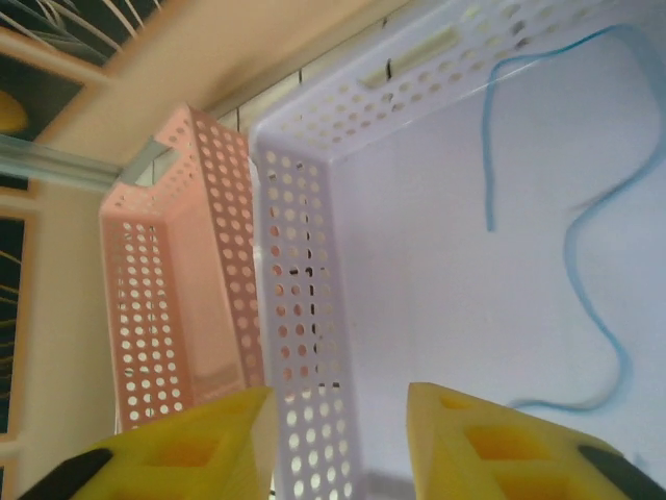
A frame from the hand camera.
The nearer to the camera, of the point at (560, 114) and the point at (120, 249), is the point at (560, 114).
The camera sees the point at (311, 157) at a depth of 0.34 m.
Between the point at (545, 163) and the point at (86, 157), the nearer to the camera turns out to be the point at (545, 163).
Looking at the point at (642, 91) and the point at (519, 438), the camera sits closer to the point at (519, 438).
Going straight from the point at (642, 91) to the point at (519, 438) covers 0.23 m.
